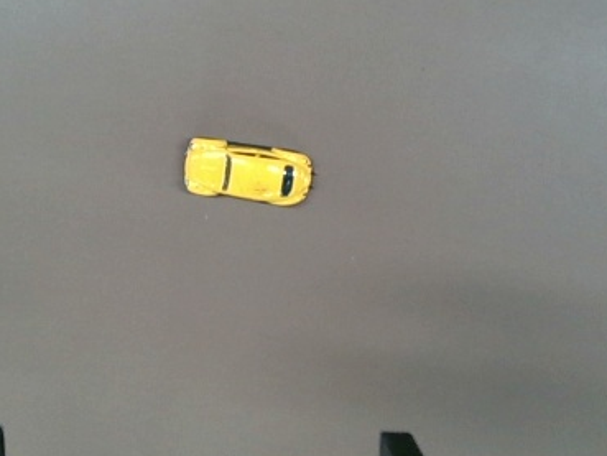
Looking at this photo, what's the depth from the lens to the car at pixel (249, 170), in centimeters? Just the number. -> 51.2
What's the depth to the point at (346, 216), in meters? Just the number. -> 0.559
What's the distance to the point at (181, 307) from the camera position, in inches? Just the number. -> 22.5
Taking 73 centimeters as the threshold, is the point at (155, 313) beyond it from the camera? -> no
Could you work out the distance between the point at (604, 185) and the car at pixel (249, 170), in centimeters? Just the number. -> 30.2
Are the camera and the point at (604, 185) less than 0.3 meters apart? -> no
